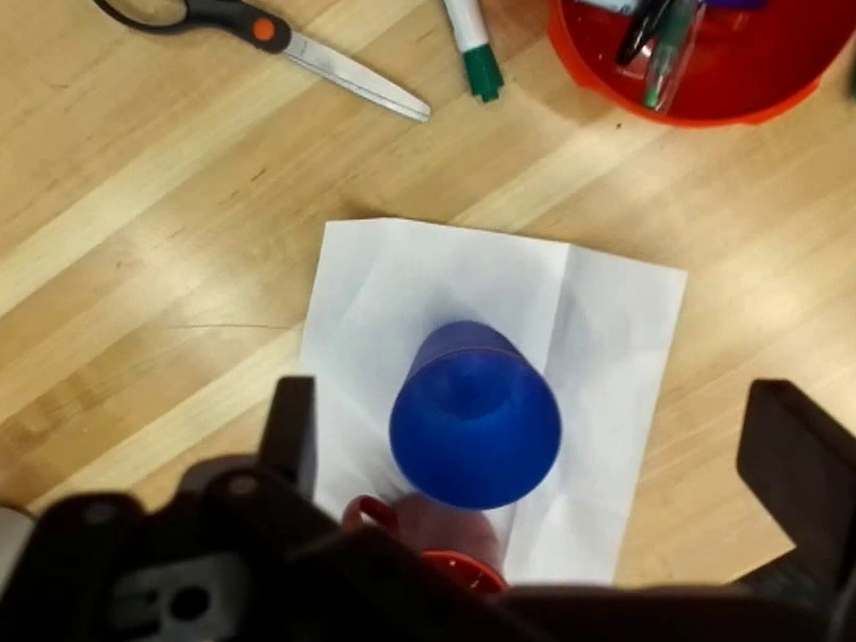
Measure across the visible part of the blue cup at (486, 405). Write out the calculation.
Physical span ~ 7.9 cm
Edges: (439, 501), (515, 348)
Span in pixels = sqrt((515 - 439)**2 + (501 - 348)**2) = 171 px
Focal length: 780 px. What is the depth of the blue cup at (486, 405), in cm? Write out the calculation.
Depth = focal length * physical span / span in pixels = 780 * 7.9 / 171 = 36.0 cm
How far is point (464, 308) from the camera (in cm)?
43.5
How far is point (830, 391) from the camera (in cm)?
45.0
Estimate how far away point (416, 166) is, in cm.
43.9
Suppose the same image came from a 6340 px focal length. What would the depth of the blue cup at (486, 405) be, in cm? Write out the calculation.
Depth = focal length * physical span / span in pixels = 6340 * 7.9 / 171 = 292.9 cm
